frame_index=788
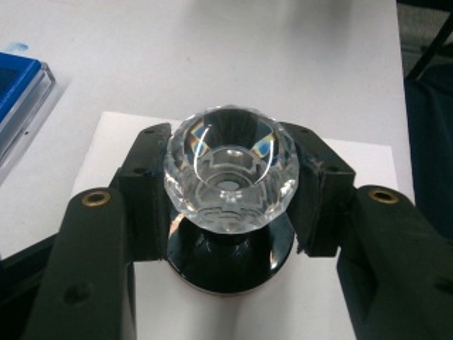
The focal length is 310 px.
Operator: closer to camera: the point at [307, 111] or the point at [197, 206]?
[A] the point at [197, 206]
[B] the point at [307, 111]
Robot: [A] the point at [197, 206]
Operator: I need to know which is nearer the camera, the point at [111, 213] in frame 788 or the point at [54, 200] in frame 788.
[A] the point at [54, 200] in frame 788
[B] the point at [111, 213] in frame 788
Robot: [B] the point at [111, 213] in frame 788
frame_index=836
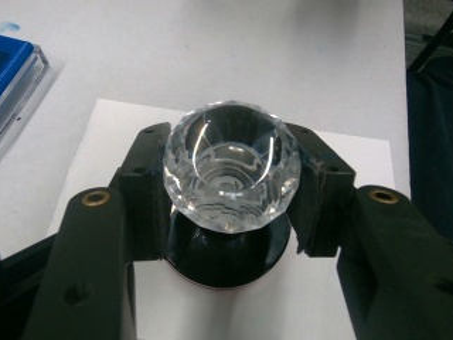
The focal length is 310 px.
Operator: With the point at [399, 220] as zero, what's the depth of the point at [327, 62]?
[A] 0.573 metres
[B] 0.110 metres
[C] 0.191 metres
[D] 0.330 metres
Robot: [B] 0.110 metres
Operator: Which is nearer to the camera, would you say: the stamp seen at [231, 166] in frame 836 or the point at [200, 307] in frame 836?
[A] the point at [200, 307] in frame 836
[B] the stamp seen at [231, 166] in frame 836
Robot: [B] the stamp seen at [231, 166] in frame 836
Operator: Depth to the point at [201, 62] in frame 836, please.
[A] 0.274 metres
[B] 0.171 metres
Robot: [B] 0.171 metres
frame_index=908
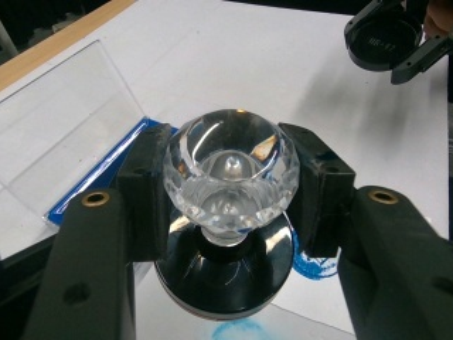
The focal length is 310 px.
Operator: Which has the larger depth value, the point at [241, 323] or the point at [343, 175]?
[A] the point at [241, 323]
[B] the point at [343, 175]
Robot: [A] the point at [241, 323]
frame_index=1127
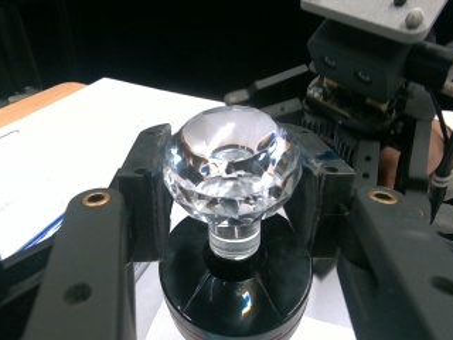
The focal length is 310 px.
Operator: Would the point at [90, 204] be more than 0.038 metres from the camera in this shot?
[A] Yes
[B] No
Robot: [A] Yes
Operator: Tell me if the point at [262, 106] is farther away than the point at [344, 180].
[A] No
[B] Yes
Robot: [B] Yes
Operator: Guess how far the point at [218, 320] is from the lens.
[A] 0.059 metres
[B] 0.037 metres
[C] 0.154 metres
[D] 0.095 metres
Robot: [D] 0.095 metres
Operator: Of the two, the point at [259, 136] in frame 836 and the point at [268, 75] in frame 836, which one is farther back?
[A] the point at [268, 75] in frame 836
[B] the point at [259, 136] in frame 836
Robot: [A] the point at [268, 75] in frame 836
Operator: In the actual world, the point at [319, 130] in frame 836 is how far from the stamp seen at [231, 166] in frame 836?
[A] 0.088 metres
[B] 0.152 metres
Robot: [A] 0.088 metres
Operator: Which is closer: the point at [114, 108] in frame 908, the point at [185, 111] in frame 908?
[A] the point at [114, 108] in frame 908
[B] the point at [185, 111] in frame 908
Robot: [A] the point at [114, 108] in frame 908
